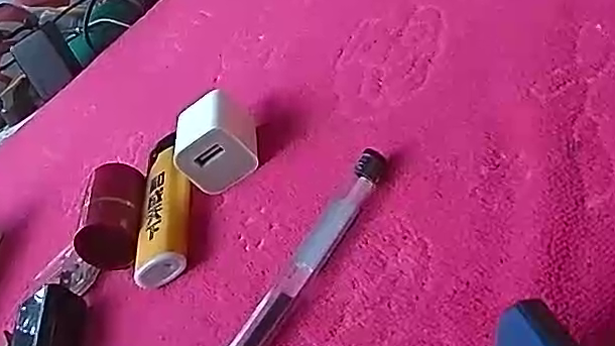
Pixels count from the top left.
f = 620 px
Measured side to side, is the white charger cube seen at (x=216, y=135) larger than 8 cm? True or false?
false
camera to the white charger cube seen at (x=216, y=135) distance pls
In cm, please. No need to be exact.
23
